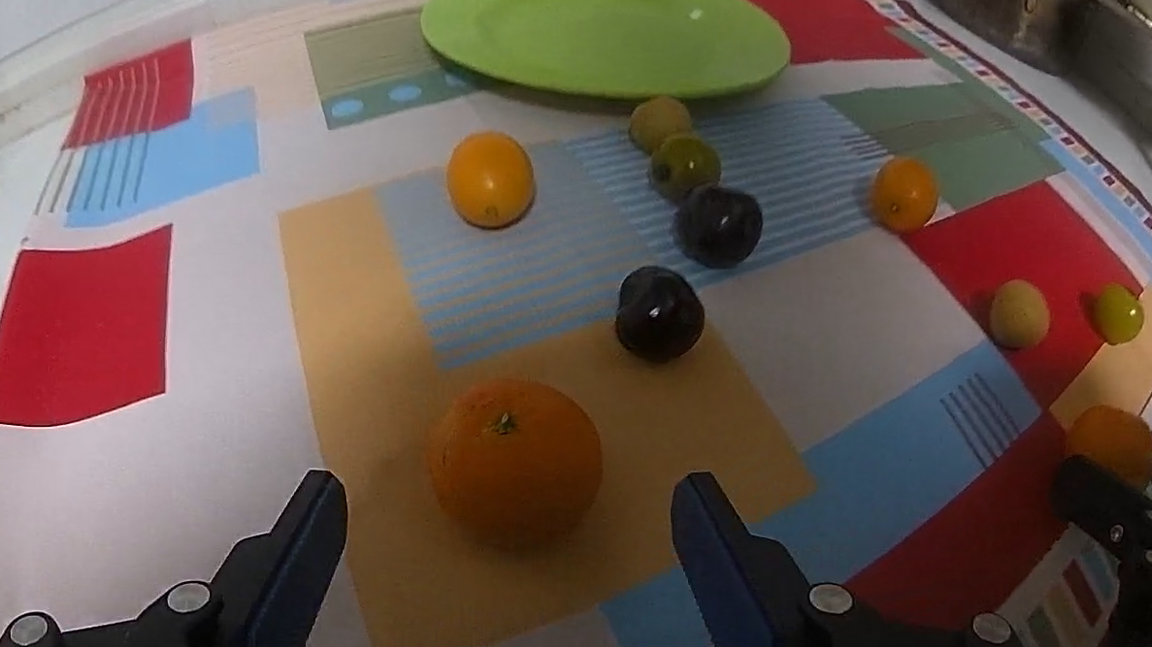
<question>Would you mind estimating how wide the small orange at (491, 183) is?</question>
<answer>Approximately 31mm</answer>
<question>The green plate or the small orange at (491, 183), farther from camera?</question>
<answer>The green plate</answer>
